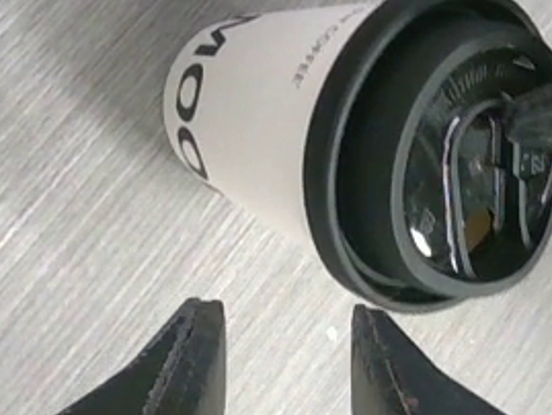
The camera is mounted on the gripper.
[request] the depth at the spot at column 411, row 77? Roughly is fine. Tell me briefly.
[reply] The spot at column 411, row 77 sits about 19 centimetres away.
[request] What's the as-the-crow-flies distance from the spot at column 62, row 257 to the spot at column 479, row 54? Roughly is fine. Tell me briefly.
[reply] My estimate is 16 centimetres.
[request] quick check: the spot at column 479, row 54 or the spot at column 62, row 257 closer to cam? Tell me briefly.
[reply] Pretty sure it's the spot at column 479, row 54.
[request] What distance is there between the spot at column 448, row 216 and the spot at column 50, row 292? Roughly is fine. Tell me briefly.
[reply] Around 15 centimetres, point to point.
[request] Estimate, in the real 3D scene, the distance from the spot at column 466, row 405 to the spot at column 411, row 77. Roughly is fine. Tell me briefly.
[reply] Looks like 11 centimetres.
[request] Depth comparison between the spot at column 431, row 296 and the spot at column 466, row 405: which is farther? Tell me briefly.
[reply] The more distant is the spot at column 431, row 296.
